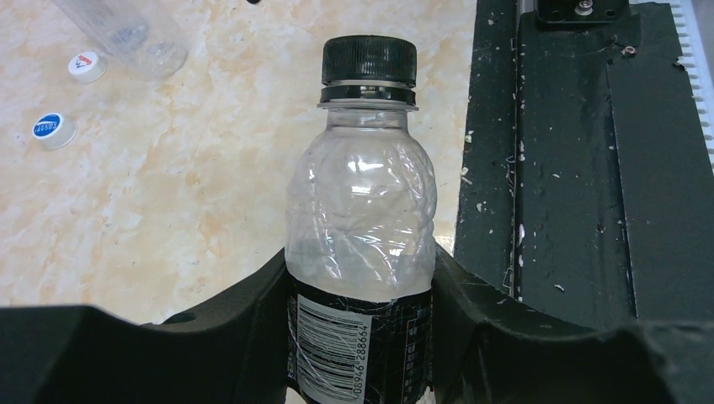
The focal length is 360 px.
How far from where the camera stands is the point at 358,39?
0.102m

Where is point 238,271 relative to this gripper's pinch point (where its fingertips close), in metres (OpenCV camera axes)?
(-0.086, 0.029, 0.102)

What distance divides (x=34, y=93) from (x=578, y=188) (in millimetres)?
507

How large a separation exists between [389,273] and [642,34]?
0.319 m

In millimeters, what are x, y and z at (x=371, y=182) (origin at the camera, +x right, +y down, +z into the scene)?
(2, -5, 101)

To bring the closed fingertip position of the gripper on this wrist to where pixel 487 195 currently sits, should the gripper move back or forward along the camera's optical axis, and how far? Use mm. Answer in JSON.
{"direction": "forward", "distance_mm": 110}

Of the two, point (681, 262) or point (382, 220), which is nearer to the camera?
point (382, 220)

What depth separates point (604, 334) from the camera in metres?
0.043

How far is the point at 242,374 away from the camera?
70 mm

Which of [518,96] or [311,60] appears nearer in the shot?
[518,96]

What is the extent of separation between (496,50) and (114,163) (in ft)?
1.146

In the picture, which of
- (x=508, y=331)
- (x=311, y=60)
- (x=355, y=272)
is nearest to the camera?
(x=508, y=331)

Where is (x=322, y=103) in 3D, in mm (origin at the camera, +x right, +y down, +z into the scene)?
(-12, -29, 109)

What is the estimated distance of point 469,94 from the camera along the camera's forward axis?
12.05 inches

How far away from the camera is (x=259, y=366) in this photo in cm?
8.2

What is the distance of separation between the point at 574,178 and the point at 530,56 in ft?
0.375

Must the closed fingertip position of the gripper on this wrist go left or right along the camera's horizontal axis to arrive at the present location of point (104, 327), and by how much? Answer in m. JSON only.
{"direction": "left", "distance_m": 0.026}

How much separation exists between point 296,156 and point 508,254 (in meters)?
0.170

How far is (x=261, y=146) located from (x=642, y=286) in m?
0.276

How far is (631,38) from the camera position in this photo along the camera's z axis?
28.3 cm

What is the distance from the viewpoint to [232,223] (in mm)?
269

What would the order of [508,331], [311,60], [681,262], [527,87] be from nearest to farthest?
[508,331]
[681,262]
[527,87]
[311,60]

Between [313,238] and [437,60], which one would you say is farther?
[437,60]

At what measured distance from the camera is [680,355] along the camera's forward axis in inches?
1.40

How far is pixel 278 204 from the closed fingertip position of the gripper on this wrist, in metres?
0.137

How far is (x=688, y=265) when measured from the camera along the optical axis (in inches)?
8.17

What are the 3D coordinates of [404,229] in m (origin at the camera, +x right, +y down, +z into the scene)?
(0.012, 0.008, 0.103)
